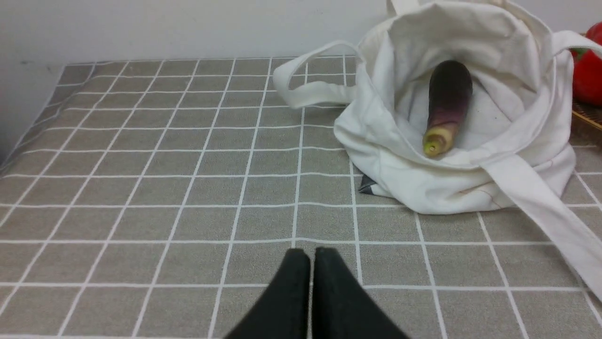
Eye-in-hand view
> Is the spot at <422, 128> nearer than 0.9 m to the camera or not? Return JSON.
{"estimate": true}
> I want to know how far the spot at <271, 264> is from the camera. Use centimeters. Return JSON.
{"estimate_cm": 29.6}
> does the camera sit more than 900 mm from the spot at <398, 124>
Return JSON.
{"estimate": false}
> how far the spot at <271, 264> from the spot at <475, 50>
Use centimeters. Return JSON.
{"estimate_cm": 28.9}
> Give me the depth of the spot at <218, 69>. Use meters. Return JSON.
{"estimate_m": 0.546}
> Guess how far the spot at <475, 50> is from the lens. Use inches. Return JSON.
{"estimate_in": 16.3}
